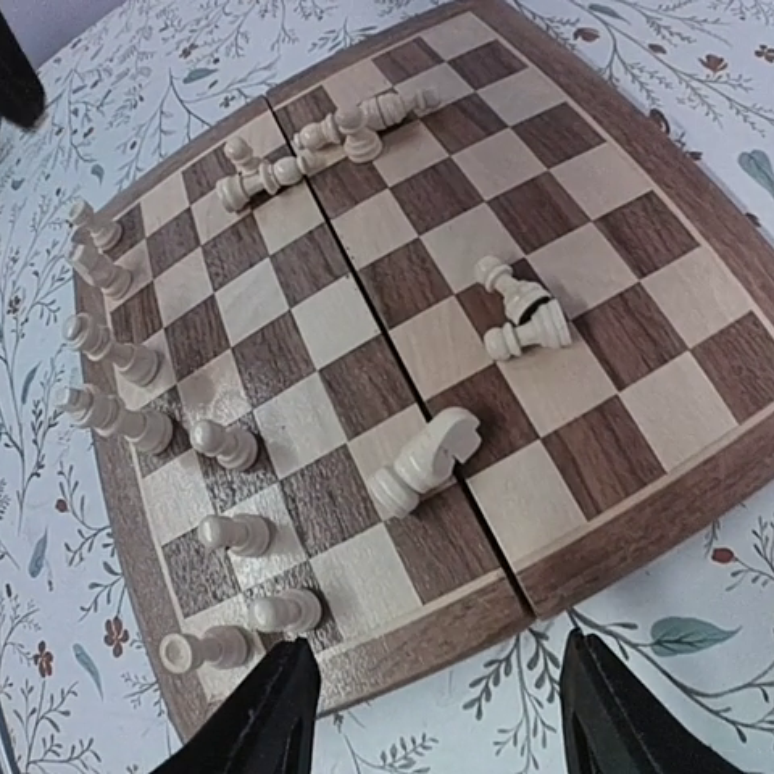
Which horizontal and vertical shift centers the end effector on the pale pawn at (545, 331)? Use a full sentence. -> The move is 37 mm to the right and 29 mm up.
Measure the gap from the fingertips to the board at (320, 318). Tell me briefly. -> Estimated at 144 mm.
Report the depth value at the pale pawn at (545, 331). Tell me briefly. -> The camera is 171 mm from the pale pawn at (545, 331).
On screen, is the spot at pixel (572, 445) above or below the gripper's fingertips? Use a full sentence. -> In the picture, the spot at pixel (572, 445) is above the gripper's fingertips.
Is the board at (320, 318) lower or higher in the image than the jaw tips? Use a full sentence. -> The board at (320, 318) is higher in the image.
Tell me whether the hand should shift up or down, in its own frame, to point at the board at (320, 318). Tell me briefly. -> Move up.
